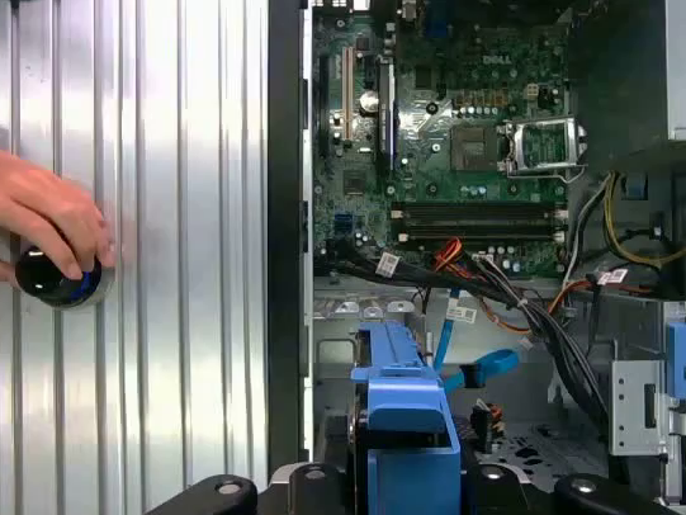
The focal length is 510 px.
Please tell me whether the ribbed metal desk at x=188, y=128 or point x=294, y=436 is farther from the camera.
Answer:
The ribbed metal desk at x=188, y=128
What's the depth of the knob at x=55, y=279 in this frame?
Answer:
0.438 metres
Would point x=6, y=274 be more than 0.23 metres from the camera in this shot? Answer yes or no.
Answer:
Yes
Point x=189, y=173: how much farther than point x=580, y=482?
Answer:
0.376 metres
Estimate depth: point x=10, y=159.
Answer:
0.432 metres
Estimate the distance from the camera to point x=435, y=251.
Answer:
0.451 metres
